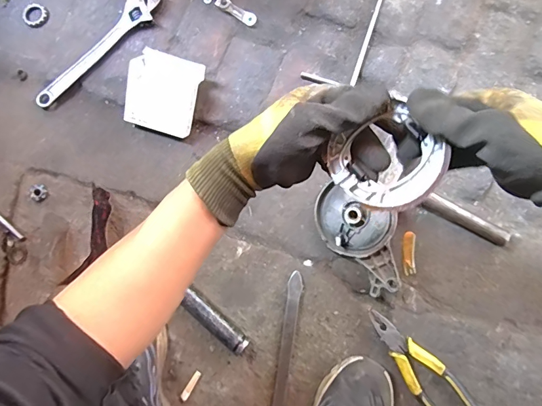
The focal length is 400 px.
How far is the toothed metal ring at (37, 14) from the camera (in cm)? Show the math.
Endpoints: (22, 15), (49, 15)
Physical span ~ 5.0 cm
Apparent span = 49 - 22 = 27 px
Depth = focal length * physical span / apparent span = 400 * 5.0 / 27 = 74.1 cm
